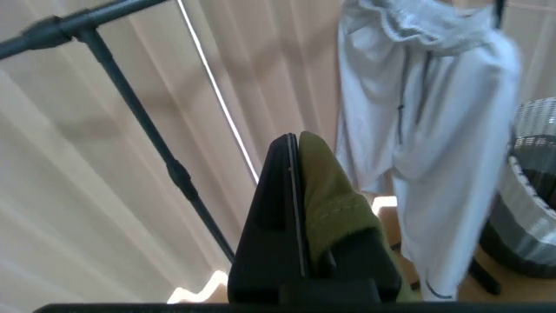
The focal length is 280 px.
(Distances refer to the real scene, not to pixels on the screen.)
Kindly provide the distance between point (375, 49) and point (499, 255).
92.3cm
which one closer to camera, point (414, 153) or point (499, 255)?
point (414, 153)
whether point (135, 213) is farther from the viewer than point (222, 107)
Return a boolean.
true
distance camera point (375, 49)
65.6cm
Which has more distance from the camera: point (356, 152) or point (216, 276)?
point (216, 276)
